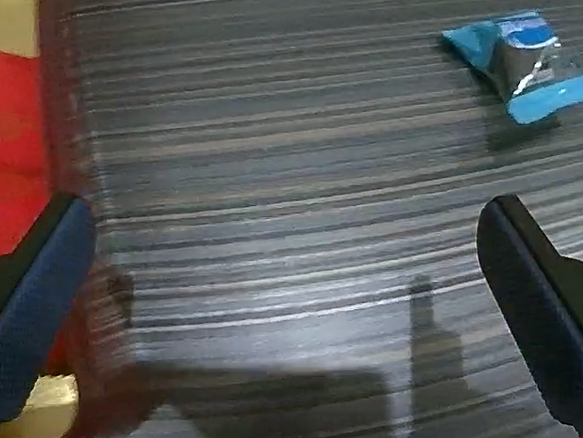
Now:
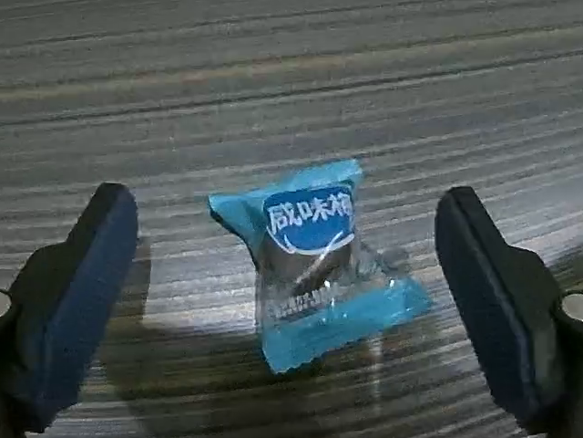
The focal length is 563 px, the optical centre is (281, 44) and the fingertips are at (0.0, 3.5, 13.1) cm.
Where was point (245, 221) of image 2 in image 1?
[474, 42]
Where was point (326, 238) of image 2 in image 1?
[543, 38]
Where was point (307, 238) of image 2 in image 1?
[530, 38]
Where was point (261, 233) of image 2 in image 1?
[492, 43]
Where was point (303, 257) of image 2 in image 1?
[532, 51]
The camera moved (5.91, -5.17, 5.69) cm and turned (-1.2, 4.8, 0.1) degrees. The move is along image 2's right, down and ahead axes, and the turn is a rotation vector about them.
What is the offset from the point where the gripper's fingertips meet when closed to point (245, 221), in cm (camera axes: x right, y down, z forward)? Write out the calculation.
Same point in image 1: (474, 42)
Lens distortion: small
Corrected for the turn = (474, 42) rotated by (1.2, -4.8, -0.1) degrees = (423, 30)
Shift in y = 30 - 221 = -191 px
Pixels from centre = 30 - 44 = -14 px
Depth = (focal length * move down - pixels from centre * move ahead) / shift = (563 * (-5.17) - (-14) * 5.69) / (-191) = (-2910.71 - (-79.66)) / (-191) = -2831.05 / (-191) = 14.8 cm
Right of the camera: about -1.0 cm
Down from the camera: about 4.8 cm
From the fingertips = (right, down, depth) - fingertips = (-1.0, 4.8, 14.8) - (0.0, 3.5, 13.1) = (-1.0, 1.3, 1.7) cm
Would the fingertips close on that exact spot? maybe
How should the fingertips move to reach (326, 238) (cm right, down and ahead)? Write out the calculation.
Same point in image 1: (543, 38)
Lens distortion: noticeable, but triangulation still works here
Corrected for the turn = (543, 38) rotated by (1.2, -4.8, -0.1) degrees = (488, 26)
Shift in y = 26 - 238 = -212 px
Pixels from centre = 26 - 44 = -18 px
Depth = (focal length * move down - pixels from centre * move ahead) / shift = (563 * (-5.17) - (-18) * 5.69) / (-212) = (-2910.71 - (-102.42)) / (-212) = -2808.29 / (-212) = 13.2 cm
Right of the camera: about 1.1 cm
Down from the camera: about 4.8 cm
From the fingertips = (right, down, depth) - fingertips = (1.1, 4.8, 13.2) - (0.0, 3.5, 13.1) = (1.1, 1.3, 0.1) cm
Would the fingertips close on that exact spot? maybe
